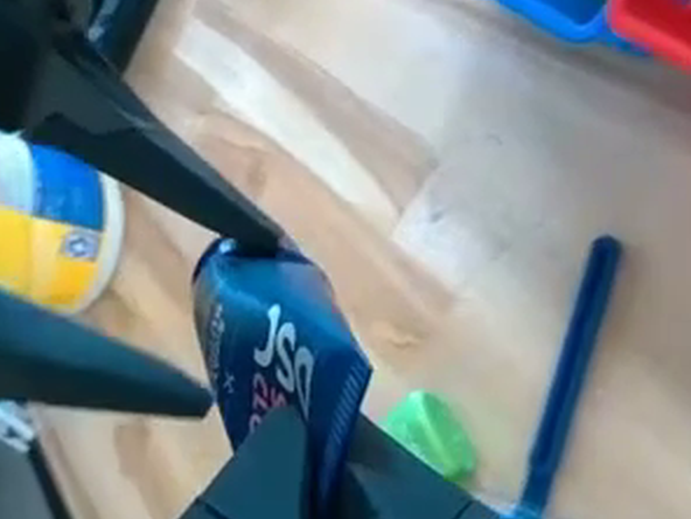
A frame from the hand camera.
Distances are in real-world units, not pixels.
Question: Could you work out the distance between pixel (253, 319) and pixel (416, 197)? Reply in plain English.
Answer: Straight line: 9.3 inches.

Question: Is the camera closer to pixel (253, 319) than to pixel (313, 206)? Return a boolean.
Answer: True

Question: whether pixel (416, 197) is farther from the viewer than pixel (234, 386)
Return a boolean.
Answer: True

